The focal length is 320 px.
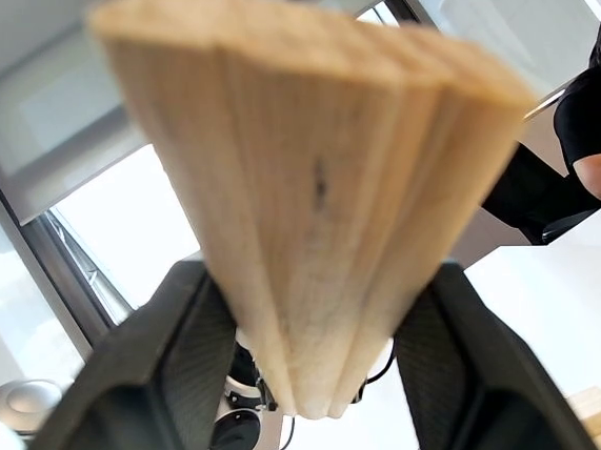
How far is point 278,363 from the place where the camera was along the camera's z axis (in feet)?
0.318

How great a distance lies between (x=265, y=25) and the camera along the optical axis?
0.152 ft

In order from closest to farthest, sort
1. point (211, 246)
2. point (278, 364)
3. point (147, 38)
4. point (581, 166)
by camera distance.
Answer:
point (147, 38)
point (211, 246)
point (278, 364)
point (581, 166)

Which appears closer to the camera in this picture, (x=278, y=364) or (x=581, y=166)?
(x=278, y=364)

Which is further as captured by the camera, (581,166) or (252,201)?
(581,166)

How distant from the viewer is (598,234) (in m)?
0.607

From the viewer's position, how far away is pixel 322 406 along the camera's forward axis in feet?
0.394

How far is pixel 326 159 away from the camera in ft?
0.156

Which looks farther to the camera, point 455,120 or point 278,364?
point 278,364

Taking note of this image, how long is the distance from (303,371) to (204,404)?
37 mm

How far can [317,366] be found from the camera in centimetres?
9.5

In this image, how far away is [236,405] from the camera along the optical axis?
36.3 centimetres

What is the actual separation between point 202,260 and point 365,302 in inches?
1.49

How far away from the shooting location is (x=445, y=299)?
64 mm

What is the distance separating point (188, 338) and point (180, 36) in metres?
0.049

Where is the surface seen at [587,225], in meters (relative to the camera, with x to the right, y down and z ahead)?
(0.638, 0.002, 0.700)

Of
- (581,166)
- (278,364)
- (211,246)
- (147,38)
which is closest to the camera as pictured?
(147,38)

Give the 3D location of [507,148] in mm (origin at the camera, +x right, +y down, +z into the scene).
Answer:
(31, -11, 49)

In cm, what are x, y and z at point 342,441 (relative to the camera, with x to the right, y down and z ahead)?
(6.5, 33.7, 48.1)

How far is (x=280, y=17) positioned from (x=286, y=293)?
0.049m

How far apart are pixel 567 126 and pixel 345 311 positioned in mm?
1152

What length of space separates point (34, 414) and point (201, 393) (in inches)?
13.76

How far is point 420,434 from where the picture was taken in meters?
0.072
